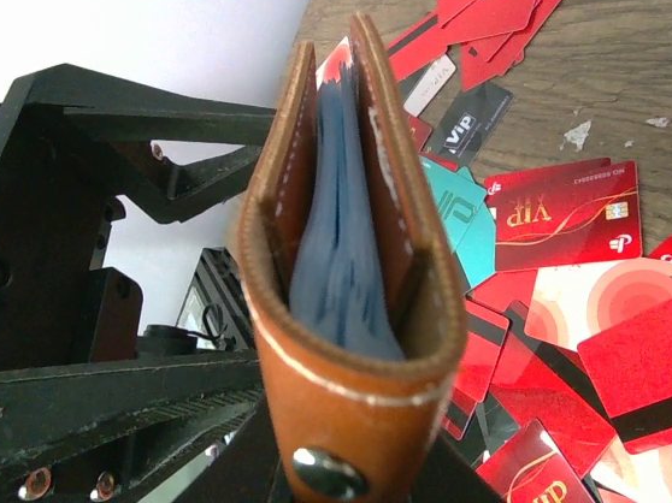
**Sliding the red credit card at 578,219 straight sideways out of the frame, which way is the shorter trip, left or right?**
right

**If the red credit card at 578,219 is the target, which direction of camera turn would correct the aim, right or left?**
right

